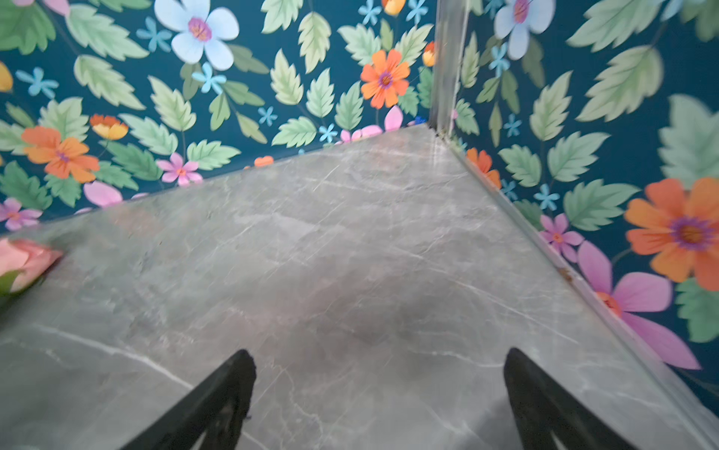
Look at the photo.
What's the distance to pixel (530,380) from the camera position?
75 mm

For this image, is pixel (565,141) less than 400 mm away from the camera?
yep

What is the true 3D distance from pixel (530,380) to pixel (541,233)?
345 mm

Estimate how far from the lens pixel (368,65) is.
384 mm

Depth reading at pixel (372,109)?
435 mm

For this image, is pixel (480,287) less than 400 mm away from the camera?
yep

